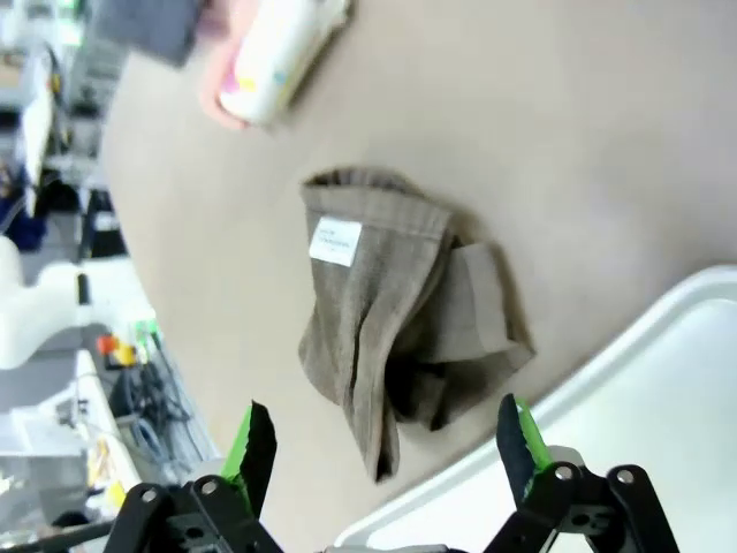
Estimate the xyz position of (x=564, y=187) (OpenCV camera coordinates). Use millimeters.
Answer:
(105, -52, 206)

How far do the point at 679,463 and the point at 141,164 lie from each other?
0.658 metres

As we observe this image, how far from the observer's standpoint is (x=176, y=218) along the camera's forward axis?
0.454m

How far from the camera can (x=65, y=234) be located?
3025 mm

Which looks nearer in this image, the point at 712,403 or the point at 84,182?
the point at 712,403

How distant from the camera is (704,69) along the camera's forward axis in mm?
147

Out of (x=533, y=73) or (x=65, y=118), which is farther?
(x=65, y=118)

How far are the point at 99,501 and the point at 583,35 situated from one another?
1.325 m

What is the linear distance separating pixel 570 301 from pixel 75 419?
1121mm

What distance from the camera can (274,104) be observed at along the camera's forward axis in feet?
0.970

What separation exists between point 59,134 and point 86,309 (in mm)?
1659

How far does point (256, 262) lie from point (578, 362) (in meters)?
0.272

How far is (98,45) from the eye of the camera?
135.7cm

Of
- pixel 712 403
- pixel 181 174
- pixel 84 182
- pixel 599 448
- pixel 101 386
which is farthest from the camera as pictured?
pixel 84 182

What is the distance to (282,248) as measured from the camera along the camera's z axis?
0.343m

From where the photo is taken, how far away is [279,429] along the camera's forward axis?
14.37 inches

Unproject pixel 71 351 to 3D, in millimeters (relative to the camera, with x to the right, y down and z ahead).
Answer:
(-2367, 547, 2765)

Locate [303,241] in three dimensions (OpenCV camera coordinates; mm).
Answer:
(-50, -33, 327)

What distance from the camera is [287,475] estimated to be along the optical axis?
1.192 feet

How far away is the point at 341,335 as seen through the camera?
22.8 centimetres

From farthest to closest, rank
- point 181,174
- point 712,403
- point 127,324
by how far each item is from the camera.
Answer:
point 127,324, point 181,174, point 712,403

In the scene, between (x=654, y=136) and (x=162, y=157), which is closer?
(x=654, y=136)

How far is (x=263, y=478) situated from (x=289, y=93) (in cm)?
28.4
